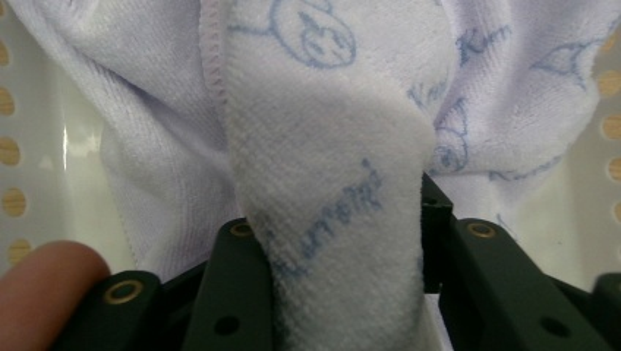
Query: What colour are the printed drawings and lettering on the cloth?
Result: Blue
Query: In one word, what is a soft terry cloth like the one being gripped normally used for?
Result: Drying
Query: What depth does the camera see the towel at pixel (337, 212) at?
Result: about 2.5 inches
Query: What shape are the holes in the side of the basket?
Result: Round
